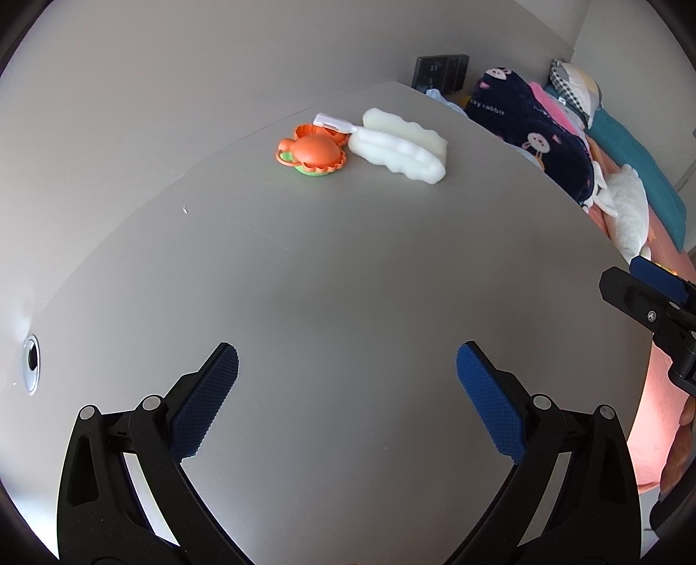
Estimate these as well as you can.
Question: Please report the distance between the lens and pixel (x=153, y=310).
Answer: Pixel (x=153, y=310) sits about 15.1 cm away.

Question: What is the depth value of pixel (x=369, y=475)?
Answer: About 11.9 cm from the camera.

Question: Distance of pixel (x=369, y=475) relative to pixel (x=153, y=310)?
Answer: About 17.5 cm apart.

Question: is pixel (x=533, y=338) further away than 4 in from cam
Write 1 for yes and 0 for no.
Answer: 1

